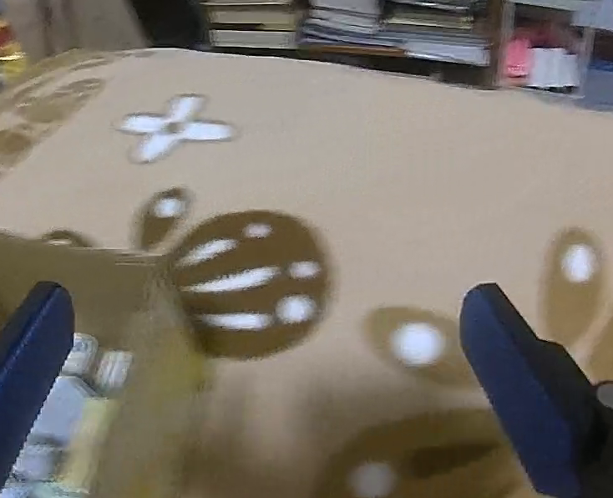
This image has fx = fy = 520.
Ranking the point at column 249, row 403 and the point at column 126, row 43 by depth, the farther comes out as the point at column 126, row 43.
The point at column 216, row 120 has a depth from the camera of 44.0cm.
The distance separating the point at column 308, row 133 and the point at column 126, row 43 is roughly 88.1cm.
Measured from the camera, the point at column 128, row 412 is 18.0cm away.
The distance between the lens and the point at column 144, row 17 is 112.3cm.
Between the point at column 471, row 449 and the point at column 308, row 133, the nearer to the camera turns out to be the point at column 471, row 449.
